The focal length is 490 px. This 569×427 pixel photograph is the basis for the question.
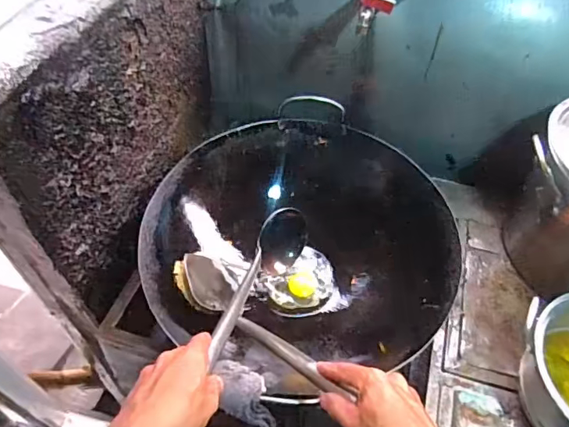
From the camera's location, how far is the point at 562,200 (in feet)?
2.236

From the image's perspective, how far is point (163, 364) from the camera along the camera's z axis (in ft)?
1.477

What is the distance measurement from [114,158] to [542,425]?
69.1 cm

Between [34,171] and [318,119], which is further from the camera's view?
[318,119]

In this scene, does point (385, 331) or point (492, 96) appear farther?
point (492, 96)

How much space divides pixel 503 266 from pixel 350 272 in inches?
10.57

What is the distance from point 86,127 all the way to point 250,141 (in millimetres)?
296

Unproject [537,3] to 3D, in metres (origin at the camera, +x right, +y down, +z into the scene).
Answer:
(0.416, -0.345, 0.785)

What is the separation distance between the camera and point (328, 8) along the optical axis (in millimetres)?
849

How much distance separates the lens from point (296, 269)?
82.6 centimetres

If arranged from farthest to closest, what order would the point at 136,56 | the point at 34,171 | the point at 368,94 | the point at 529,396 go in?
the point at 368,94 → the point at 136,56 → the point at 529,396 → the point at 34,171

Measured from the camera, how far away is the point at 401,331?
69.1cm

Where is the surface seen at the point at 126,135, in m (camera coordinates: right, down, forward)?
(-0.238, -0.117, 0.738)

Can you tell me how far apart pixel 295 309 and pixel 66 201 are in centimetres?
37.4

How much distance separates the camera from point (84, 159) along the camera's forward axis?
65.1cm

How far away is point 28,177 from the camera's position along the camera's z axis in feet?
1.856

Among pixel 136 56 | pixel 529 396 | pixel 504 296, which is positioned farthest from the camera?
pixel 504 296

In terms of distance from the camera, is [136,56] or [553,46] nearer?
[136,56]

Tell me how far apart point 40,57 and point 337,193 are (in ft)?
1.652

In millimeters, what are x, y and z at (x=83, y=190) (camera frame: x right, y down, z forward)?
(-272, -32, 669)

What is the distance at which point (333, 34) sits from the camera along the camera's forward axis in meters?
0.871

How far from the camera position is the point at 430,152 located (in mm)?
962

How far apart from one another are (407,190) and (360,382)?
419mm
